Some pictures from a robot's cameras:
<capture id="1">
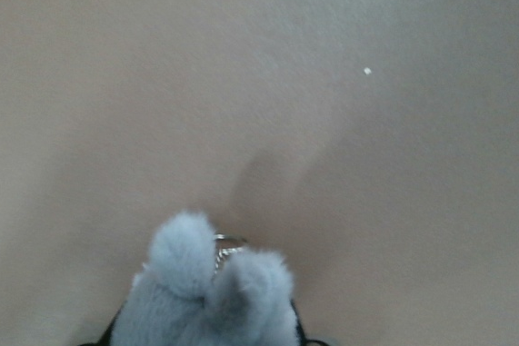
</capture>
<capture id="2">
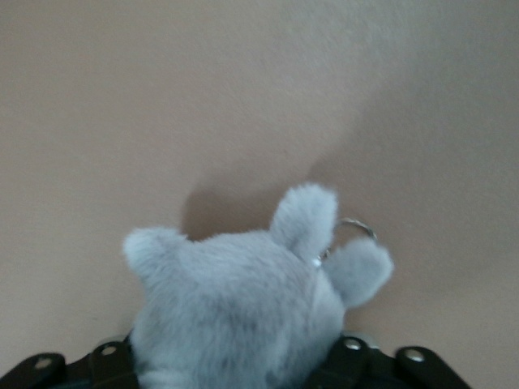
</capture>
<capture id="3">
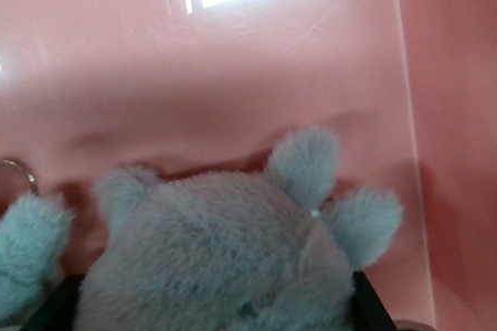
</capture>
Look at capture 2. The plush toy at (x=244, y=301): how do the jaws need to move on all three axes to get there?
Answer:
Move 0.2 inches right, 1.0 inches up and 1.8 inches back.
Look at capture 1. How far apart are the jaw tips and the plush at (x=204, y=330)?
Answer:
About 2.4 inches straight-line.
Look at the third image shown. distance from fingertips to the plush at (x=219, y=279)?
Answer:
roughly 2.0 inches
